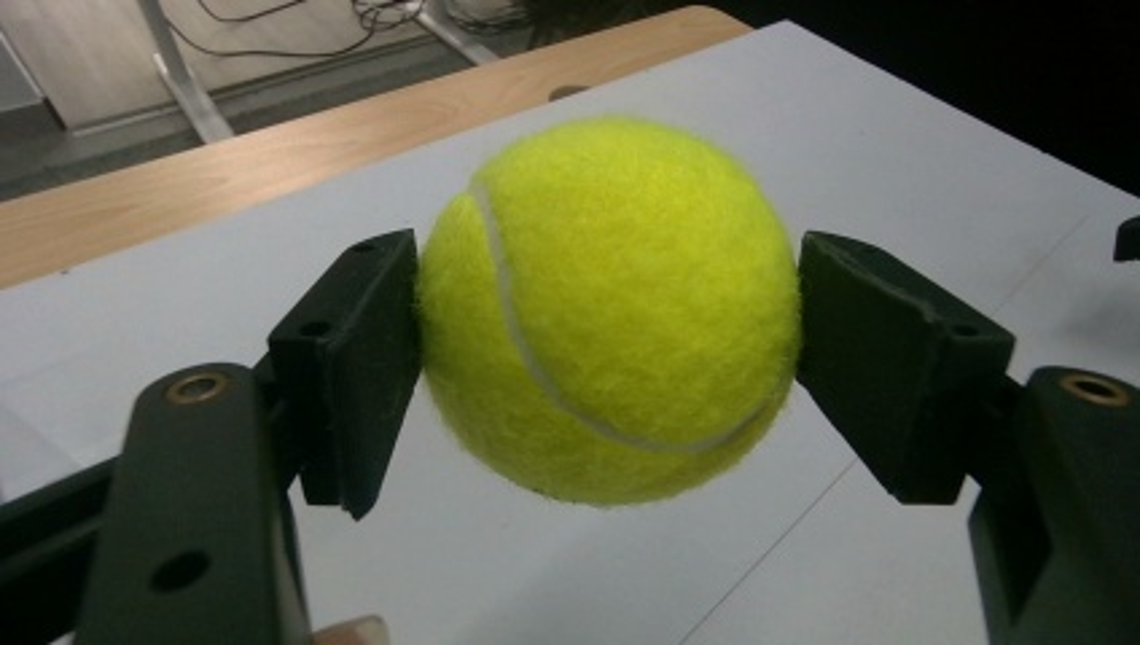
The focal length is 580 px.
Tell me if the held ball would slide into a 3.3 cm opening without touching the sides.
no

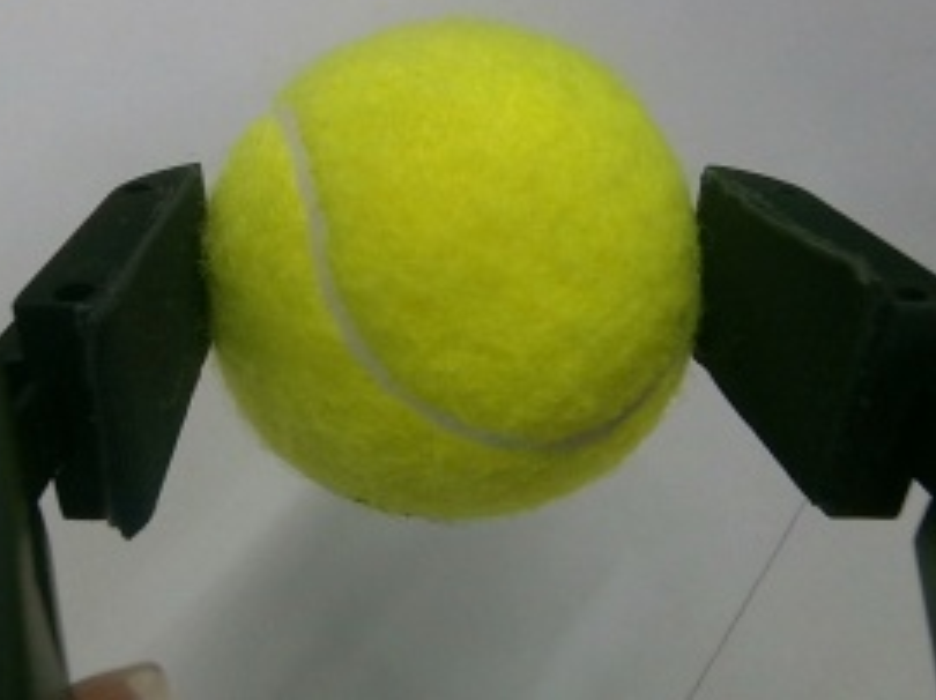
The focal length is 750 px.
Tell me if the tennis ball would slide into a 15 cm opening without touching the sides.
yes

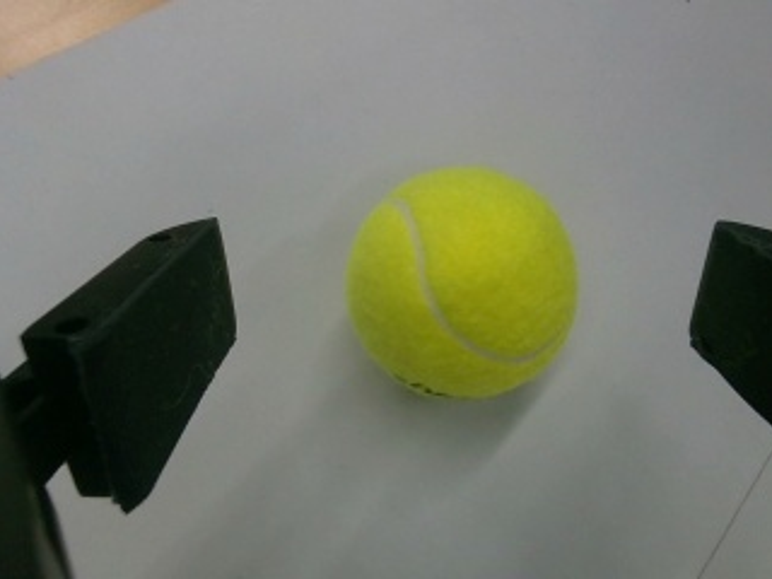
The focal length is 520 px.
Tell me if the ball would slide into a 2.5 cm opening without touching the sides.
no

